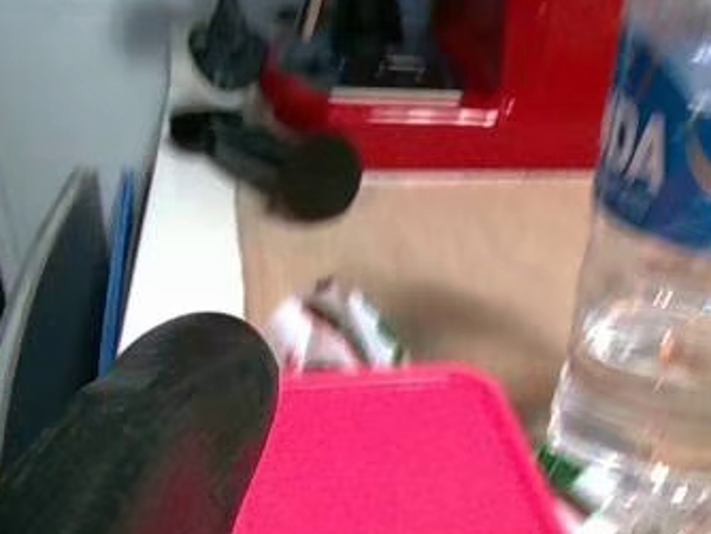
Determine the additional camera distance of point [543, 79] over point [703, 322]. Spell it out.
Answer: Two hundred seventy-three millimetres
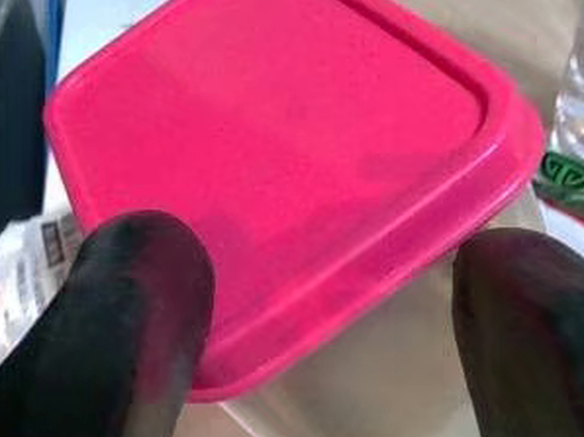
Determine the additional camera distance of point [236, 0] over the hot-pink lid at [287, 145]. Spell it out.
Answer: Thirty-seven millimetres
